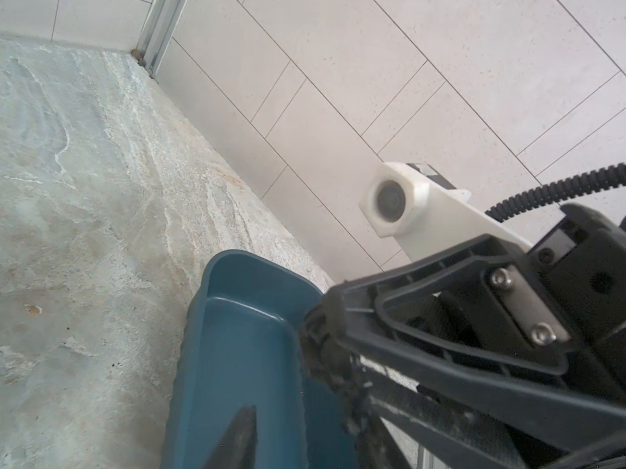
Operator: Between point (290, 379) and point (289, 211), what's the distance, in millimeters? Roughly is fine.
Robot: 314
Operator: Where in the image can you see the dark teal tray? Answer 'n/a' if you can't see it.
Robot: (244, 346)
